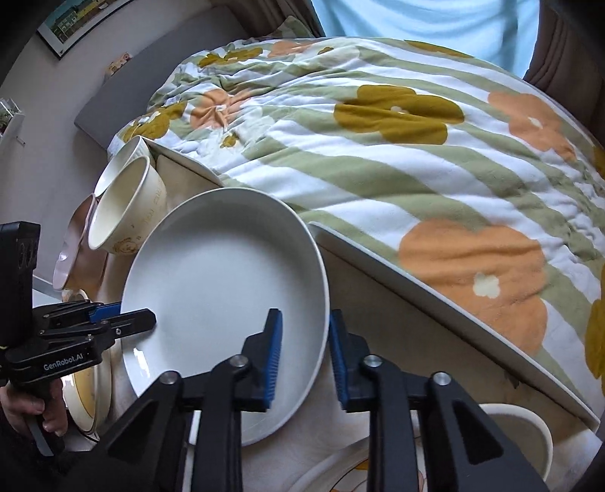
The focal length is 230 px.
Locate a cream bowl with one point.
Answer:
(125, 204)

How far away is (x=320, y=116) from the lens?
0.465m

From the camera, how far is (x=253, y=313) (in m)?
0.140

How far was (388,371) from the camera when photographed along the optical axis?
69 mm

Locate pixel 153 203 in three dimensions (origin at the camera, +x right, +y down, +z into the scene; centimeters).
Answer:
(-14.6, -5.4, 18.8)

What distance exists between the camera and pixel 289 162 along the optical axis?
0.431 meters

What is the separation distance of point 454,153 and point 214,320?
44.9 cm

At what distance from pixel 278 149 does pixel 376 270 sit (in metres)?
0.436

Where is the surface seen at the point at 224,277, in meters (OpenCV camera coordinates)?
(-0.055, 0.014, 0.156)

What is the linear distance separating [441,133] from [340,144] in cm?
21.5

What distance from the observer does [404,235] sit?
31.8cm

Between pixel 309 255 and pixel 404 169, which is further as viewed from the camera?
pixel 404 169

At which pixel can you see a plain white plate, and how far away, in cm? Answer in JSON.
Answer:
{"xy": [223, 276], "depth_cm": 15.6}

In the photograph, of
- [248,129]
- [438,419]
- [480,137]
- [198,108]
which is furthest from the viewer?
[198,108]

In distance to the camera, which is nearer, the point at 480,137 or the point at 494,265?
the point at 494,265

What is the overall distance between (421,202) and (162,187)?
35.6 centimetres

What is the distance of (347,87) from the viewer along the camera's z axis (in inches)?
18.99

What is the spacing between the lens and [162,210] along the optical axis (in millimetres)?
207

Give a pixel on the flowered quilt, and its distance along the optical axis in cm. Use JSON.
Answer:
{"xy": [416, 151], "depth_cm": 34.7}

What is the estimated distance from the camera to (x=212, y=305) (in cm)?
14.9
